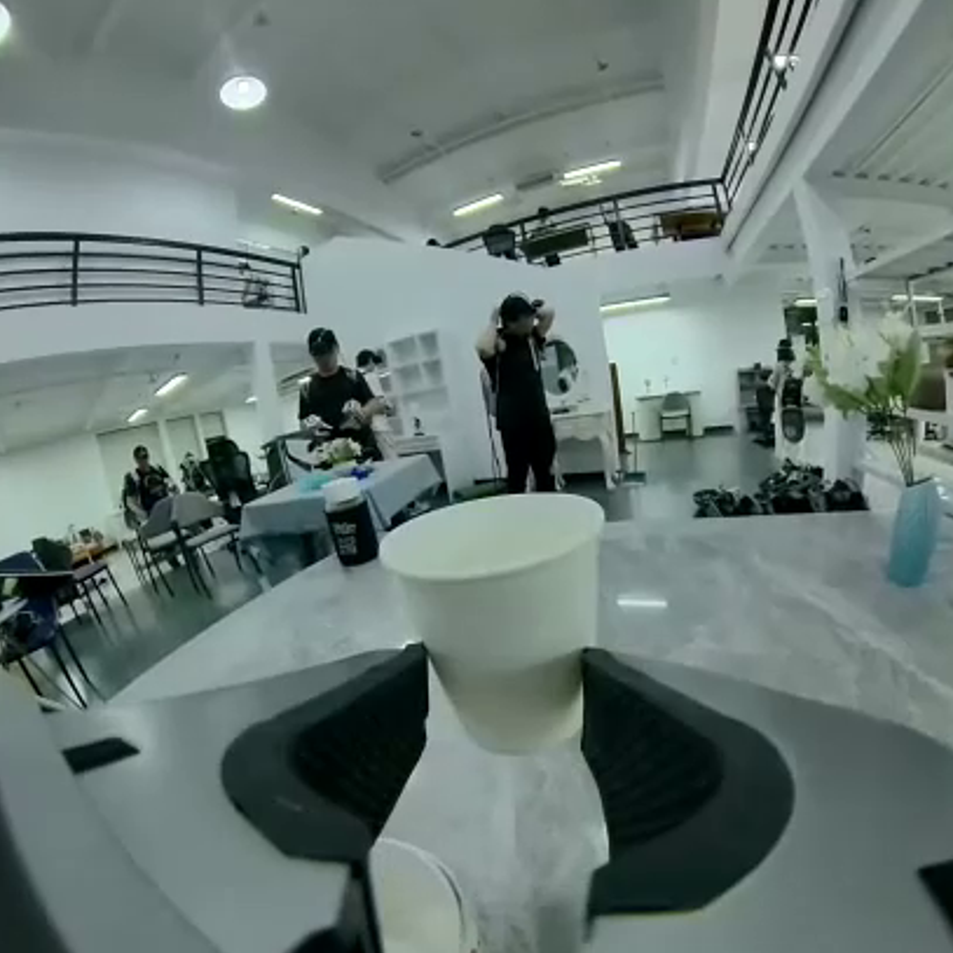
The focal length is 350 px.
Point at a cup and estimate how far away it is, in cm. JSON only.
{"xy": [497, 607], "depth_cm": 8.3}
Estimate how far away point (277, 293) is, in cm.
398.2
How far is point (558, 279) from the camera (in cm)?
336.9
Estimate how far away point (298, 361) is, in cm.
449.0
